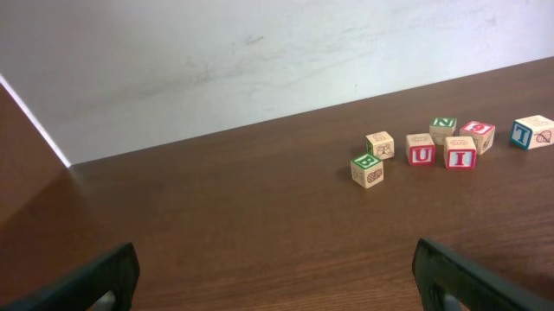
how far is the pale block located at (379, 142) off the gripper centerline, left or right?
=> 5.7 inches right
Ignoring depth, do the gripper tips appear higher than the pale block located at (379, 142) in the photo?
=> No
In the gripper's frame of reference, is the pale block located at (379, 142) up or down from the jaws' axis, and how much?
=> 3.3 inches down
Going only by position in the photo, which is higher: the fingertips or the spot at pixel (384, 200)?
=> The spot at pixel (384, 200)
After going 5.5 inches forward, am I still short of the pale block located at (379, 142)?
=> Yes
